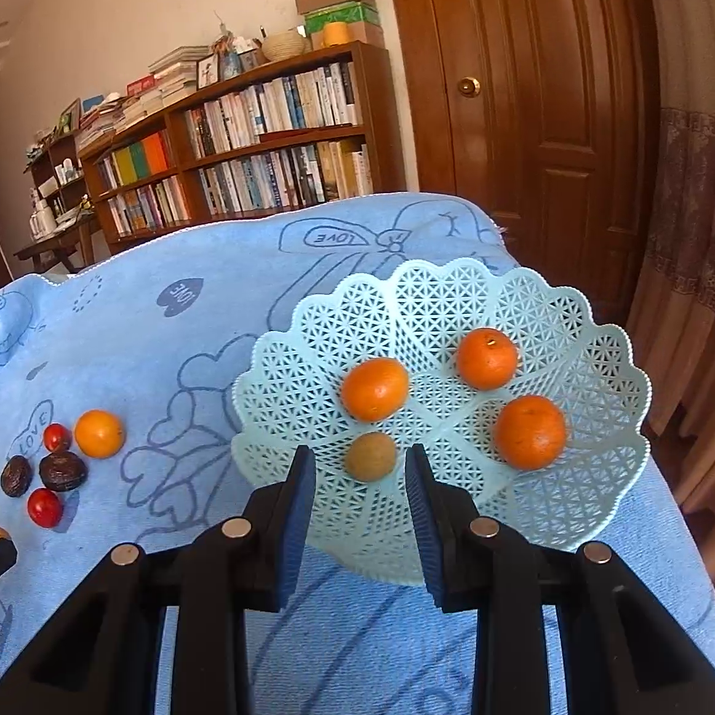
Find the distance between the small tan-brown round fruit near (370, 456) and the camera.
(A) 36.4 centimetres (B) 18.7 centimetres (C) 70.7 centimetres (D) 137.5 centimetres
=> (B)
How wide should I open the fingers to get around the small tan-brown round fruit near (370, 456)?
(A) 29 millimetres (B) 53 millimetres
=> (A)
